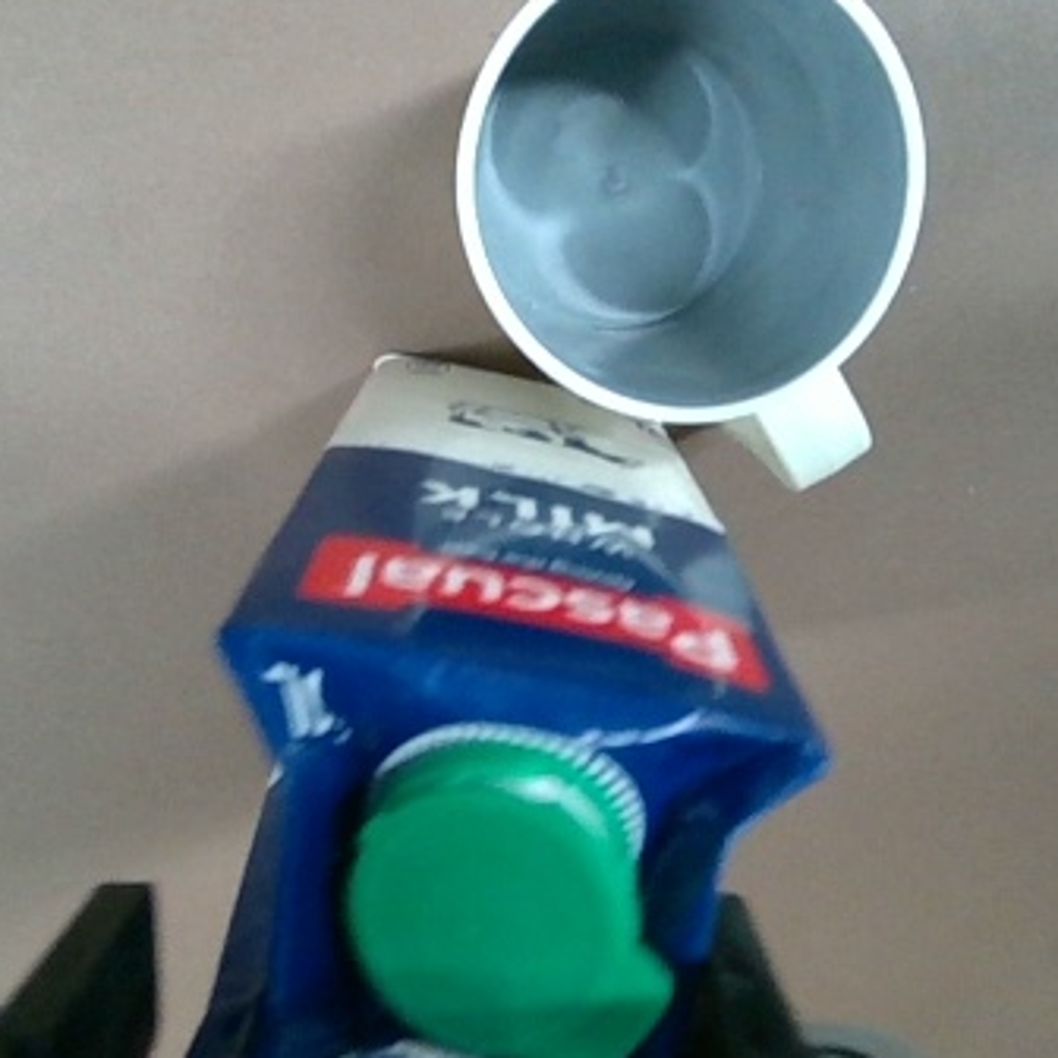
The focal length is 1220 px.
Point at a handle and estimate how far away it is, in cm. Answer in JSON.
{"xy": [810, 429], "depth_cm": 23.5}
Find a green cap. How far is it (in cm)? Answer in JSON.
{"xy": [495, 870], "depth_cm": 12.4}
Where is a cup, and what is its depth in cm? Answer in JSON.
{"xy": [691, 146], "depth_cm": 29.6}
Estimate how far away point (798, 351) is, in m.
0.23
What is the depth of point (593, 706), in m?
0.13
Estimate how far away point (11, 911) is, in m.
0.35
